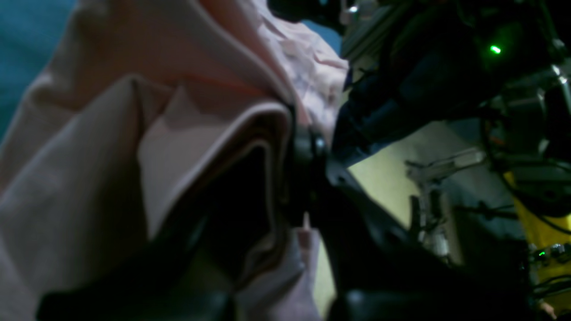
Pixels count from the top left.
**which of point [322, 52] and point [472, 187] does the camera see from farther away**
Point [472, 187]

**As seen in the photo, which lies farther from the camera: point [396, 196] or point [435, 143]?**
Point [435, 143]

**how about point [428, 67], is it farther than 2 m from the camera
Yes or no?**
No

